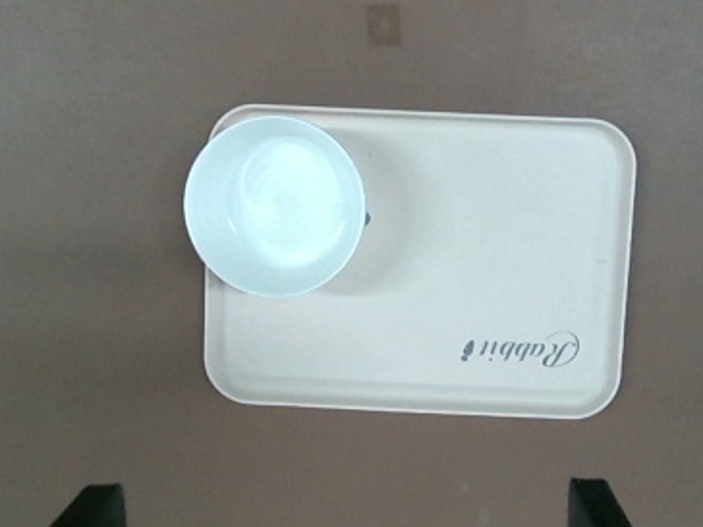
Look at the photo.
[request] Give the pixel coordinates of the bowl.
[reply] (x=275, y=205)
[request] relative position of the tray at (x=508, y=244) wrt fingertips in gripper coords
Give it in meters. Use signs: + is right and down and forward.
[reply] (0.090, -0.006, 0.384)
